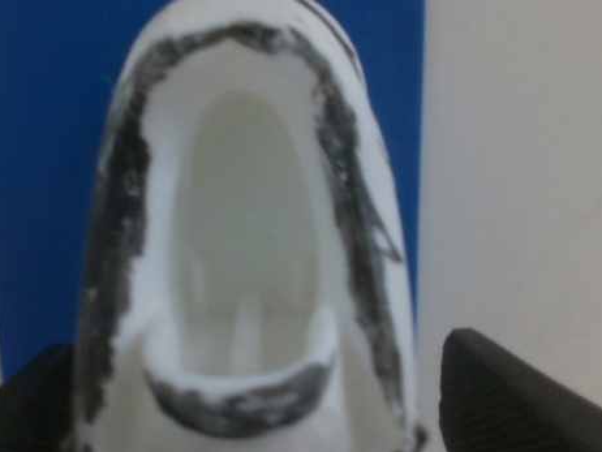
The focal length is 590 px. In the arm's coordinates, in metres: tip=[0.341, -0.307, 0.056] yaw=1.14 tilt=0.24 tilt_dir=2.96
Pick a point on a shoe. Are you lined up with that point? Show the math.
Shoe: pixel (248, 196)
Spot straight below the gripper: (265, 388)
Offset right in the image ≈ -0.004 m
Offset up in the image ≈ 0.038 m
Image right, in the arm's axes = (cos(yaw), sin(yaw)) = (cos(1.14), sin(1.14)) = (0.418, 0.909)
Image up, in the arm's axes = (-sin(yaw), cos(yaw)) = (-0.909, 0.418)
Move = offset right · image right + offset up · image up = -0.004 · (0.418, 0.909) + 0.038 · (-0.909, 0.418) = (-0.036, 0.012) m
Target = tip + move = (0.341, -0.307) + (-0.036, 0.012) = (0.305, -0.295) m
Distance to move = √((-0.036)² + 0.012²) = 0.038 m
Lined up (within 0.02 m)? 0.038 ≥ 0.02, so no
